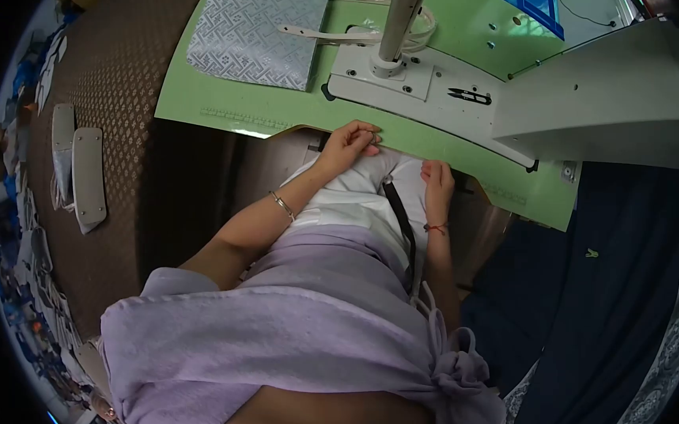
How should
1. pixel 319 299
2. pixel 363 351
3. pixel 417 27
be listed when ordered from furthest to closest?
1. pixel 417 27
2. pixel 319 299
3. pixel 363 351

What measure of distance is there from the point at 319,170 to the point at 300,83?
0.176m

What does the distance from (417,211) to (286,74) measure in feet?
1.246

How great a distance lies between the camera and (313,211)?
0.416 meters

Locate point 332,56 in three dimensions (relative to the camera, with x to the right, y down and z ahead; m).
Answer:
(-0.019, -0.321, 0.430)

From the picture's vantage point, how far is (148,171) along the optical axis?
56.2cm

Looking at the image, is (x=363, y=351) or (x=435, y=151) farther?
(x=435, y=151)

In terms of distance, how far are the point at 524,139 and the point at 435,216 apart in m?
0.322

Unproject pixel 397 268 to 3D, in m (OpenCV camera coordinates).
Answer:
(0.097, 0.097, 0.398)

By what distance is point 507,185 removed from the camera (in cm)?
46.5

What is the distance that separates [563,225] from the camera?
1.531 ft

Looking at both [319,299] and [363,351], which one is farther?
[319,299]

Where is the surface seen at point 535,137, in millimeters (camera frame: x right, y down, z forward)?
(480, -179, 435)

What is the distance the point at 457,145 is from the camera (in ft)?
1.506

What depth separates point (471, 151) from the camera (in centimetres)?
45.8

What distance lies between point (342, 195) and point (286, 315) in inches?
12.27

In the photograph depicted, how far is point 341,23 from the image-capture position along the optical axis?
418 millimetres

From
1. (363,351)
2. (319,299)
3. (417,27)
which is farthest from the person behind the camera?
(417,27)

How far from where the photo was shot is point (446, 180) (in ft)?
1.399

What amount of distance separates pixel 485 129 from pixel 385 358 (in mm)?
495

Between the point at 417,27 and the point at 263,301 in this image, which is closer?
the point at 263,301

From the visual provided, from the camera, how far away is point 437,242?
1.329 ft

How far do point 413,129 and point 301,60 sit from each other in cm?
26.0
